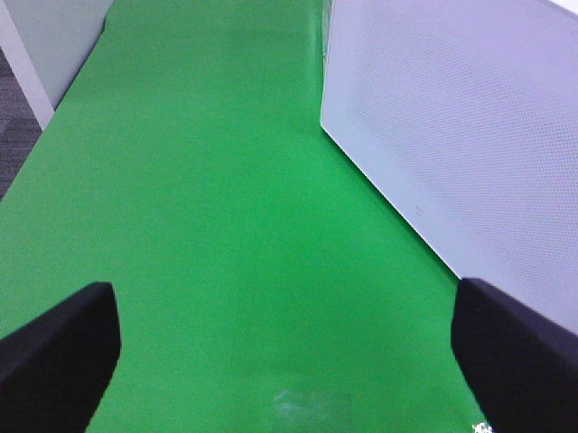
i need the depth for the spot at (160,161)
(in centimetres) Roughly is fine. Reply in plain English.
That's 52 cm.
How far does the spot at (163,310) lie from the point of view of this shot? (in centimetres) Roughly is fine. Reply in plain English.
Roughly 39 cm from the viewpoint.
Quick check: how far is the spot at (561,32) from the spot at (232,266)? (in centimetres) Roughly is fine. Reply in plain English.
31 cm or so.
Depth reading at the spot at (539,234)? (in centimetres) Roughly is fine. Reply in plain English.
Somewhere near 31 cm.
